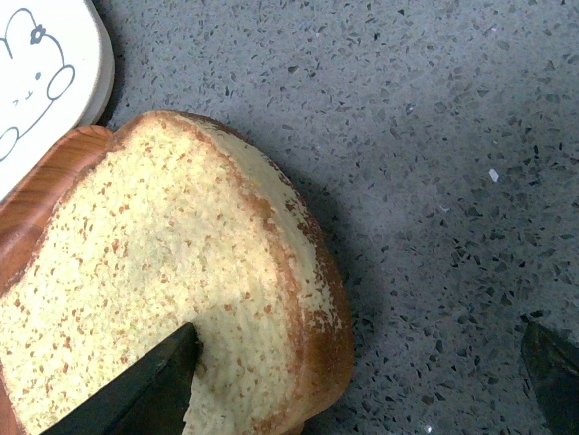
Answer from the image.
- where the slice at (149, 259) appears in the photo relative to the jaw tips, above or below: above
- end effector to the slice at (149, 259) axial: 0.017 m
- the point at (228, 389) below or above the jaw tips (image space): below
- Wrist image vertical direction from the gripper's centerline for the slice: up
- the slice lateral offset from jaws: left by 0.055 m
